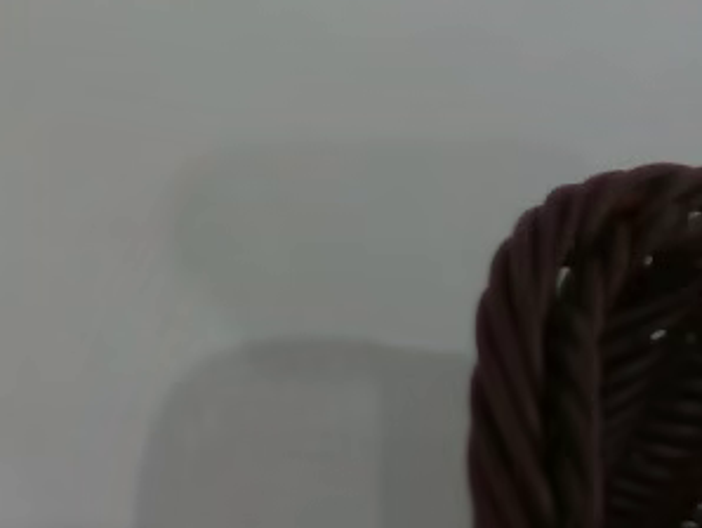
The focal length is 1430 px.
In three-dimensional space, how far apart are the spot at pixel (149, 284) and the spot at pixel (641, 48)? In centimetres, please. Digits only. 15.7
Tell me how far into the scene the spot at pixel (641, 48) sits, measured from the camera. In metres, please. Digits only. 0.399
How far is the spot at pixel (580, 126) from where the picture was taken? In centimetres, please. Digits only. 37.8
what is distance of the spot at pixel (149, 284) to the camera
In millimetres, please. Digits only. 325
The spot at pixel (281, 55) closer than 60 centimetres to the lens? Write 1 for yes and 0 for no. 1
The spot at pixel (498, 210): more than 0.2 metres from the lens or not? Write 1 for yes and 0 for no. 1
